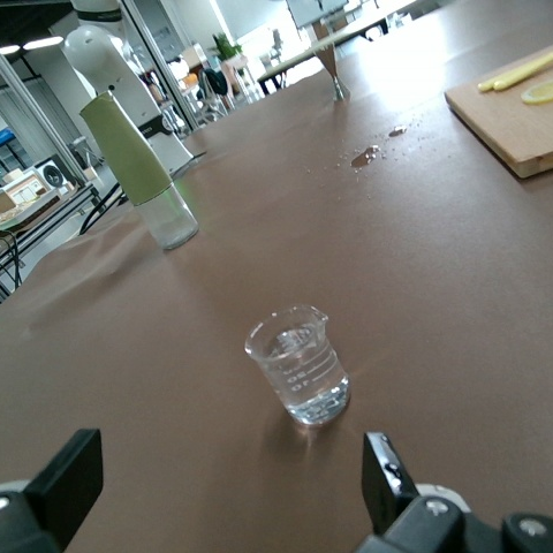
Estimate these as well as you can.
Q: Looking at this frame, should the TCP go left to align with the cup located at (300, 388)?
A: no
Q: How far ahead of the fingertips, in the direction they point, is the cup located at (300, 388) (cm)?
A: 10.5
